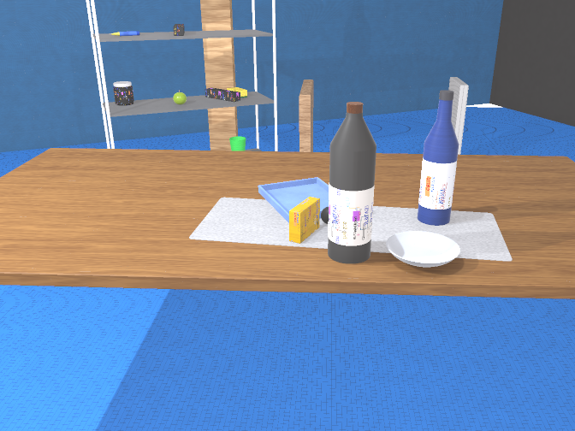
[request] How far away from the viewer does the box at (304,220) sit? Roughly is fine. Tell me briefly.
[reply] The box at (304,220) sits about 1155 millimeters away.
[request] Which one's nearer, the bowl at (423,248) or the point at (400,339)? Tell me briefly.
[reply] The nearer one is the bowl at (423,248).
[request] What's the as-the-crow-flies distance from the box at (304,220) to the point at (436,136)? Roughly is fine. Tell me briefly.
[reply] Just about 344 millimeters.
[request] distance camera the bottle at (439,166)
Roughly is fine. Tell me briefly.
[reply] Around 1185 millimeters.
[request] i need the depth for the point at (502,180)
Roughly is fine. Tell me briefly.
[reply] Depth: 1528 millimeters.
